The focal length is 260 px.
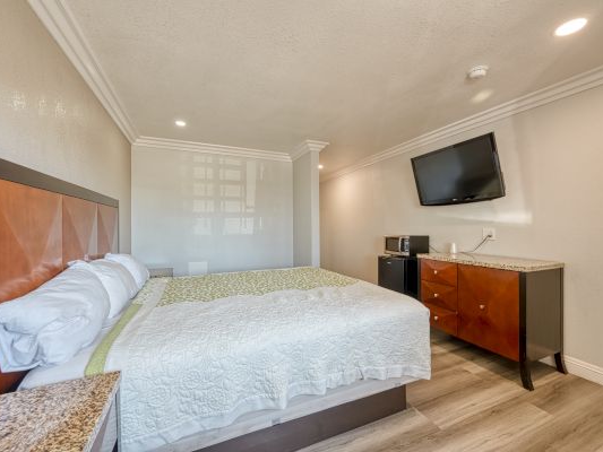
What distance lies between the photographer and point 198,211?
153 inches

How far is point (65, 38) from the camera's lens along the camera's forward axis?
166cm

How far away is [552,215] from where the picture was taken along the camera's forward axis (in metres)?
2.16

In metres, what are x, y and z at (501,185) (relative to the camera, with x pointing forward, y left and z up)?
(2.39, -1.92, 0.38)

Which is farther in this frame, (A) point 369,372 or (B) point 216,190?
(B) point 216,190

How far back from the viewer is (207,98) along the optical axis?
248cm

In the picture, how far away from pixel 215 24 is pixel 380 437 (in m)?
2.63

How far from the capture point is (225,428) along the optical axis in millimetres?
1305

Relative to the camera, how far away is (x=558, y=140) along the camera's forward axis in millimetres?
2133

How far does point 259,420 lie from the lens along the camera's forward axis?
52.8 inches

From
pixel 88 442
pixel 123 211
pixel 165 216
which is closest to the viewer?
pixel 88 442

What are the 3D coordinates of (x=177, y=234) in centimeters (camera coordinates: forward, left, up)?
(379, 175, -12)

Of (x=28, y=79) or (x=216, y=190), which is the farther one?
(x=216, y=190)

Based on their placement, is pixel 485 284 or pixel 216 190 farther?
pixel 216 190

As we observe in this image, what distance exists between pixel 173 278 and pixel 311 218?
6.25ft

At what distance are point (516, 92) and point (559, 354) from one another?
230 centimetres

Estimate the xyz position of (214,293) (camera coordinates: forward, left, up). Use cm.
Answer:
(203, 66, -52)

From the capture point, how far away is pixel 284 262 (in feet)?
14.2

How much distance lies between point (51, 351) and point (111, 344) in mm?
204

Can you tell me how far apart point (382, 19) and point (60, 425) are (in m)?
2.20

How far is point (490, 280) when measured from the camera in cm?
209

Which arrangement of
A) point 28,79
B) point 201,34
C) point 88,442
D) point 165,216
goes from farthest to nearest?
point 165,216 > point 201,34 > point 28,79 > point 88,442

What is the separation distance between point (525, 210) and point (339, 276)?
6.09 feet
